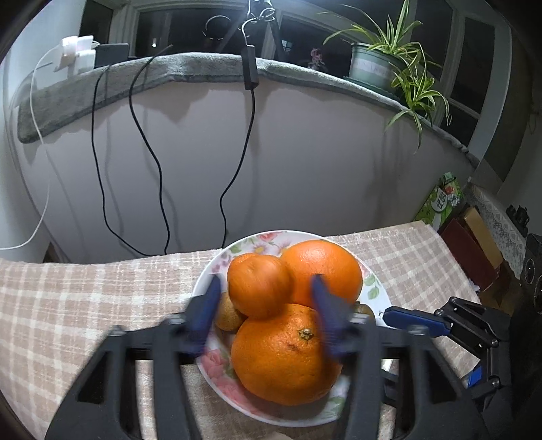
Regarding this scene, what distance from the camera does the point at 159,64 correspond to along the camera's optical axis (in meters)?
0.184

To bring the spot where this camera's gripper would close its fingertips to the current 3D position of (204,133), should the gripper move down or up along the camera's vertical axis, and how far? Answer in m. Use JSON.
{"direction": "up", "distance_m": 0.176}

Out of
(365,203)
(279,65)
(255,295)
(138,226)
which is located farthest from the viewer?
(365,203)

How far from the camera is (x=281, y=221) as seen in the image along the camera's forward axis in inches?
18.84

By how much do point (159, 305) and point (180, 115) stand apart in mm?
253

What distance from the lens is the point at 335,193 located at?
468 millimetres

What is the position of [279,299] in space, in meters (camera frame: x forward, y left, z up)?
(0.117, -0.008, -0.044)

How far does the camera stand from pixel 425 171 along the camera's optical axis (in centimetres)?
52.2

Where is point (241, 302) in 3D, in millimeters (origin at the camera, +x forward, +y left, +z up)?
(116, 15, -46)

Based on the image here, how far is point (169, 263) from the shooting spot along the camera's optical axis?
0.653 ft

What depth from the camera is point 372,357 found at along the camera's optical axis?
5.4 centimetres

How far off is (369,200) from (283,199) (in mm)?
269

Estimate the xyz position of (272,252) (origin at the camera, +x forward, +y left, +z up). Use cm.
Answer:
(20.1, -0.6, -2.7)

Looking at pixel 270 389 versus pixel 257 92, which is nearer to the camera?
pixel 270 389

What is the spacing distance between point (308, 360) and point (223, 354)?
0.066 metres

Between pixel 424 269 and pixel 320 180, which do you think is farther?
pixel 320 180

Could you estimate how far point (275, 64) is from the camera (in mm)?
234

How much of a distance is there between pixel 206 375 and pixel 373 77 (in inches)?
22.01

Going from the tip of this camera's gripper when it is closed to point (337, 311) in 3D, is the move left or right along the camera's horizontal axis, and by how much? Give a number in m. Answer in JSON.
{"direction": "right", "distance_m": 0.031}

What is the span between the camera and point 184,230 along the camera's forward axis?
1.350 feet

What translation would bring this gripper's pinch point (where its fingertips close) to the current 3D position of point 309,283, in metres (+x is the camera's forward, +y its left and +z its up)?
(0.010, -0.030, -0.006)

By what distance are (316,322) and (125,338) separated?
0.338ft

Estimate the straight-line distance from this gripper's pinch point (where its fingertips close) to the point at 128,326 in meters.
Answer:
0.135

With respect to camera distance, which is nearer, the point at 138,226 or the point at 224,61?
the point at 224,61

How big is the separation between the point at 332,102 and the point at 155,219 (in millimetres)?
395

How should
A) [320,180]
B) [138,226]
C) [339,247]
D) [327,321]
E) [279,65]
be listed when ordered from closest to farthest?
[327,321] < [339,247] < [279,65] < [138,226] < [320,180]

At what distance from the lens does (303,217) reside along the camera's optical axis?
492 mm
